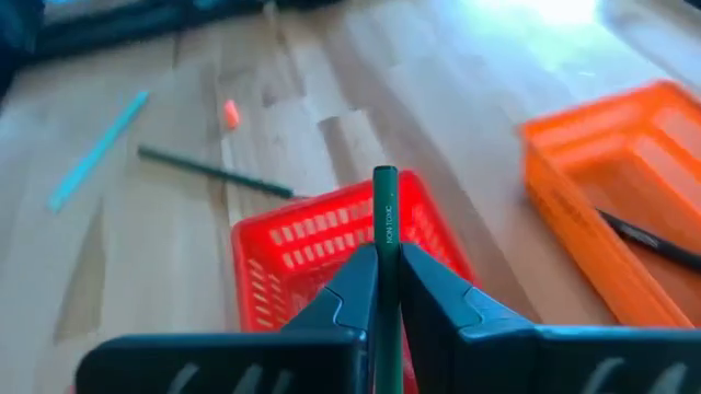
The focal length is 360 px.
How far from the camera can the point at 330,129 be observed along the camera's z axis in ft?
1.035

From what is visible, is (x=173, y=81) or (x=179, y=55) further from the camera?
(x=179, y=55)

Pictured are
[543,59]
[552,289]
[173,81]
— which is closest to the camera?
[552,289]

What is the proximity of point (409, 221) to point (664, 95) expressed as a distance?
190mm

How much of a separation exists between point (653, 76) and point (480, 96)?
0.511 feet

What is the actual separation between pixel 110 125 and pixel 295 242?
26.3 cm

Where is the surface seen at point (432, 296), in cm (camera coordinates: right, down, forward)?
(1.5, 2.0, 7.1)

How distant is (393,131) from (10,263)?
316 mm

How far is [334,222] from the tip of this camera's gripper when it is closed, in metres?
0.109

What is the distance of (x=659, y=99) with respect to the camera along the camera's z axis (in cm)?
23.5

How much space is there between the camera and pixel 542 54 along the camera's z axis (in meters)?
0.348

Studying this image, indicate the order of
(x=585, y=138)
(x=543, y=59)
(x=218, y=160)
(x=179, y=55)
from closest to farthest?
(x=585, y=138) < (x=218, y=160) < (x=543, y=59) < (x=179, y=55)

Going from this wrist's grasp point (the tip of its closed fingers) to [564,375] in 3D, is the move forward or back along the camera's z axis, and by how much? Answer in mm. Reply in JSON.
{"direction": "back", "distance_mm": 74}

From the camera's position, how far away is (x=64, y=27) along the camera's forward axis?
43.5 centimetres

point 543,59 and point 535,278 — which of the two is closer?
point 535,278

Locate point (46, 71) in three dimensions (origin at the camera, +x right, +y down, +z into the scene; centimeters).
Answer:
(-36.7, -14.9, 41.3)

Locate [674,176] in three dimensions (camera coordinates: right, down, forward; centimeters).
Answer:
(21.7, -1.5, 24.1)

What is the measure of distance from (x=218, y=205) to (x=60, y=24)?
1.238 ft

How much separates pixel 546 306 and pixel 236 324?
192 millimetres

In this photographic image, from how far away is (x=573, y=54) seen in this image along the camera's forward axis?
344 millimetres

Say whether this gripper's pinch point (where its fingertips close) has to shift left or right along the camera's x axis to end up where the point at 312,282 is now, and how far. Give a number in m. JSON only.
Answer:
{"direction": "left", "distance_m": 0.041}

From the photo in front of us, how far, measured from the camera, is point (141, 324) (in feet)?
0.753

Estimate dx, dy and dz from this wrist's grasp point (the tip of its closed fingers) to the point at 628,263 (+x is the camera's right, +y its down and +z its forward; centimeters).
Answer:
(12.2, 1.4, 6.4)

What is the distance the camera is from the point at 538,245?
0.236 meters

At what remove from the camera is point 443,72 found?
34.5cm

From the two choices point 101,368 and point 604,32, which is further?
point 604,32

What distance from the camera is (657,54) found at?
1.089ft
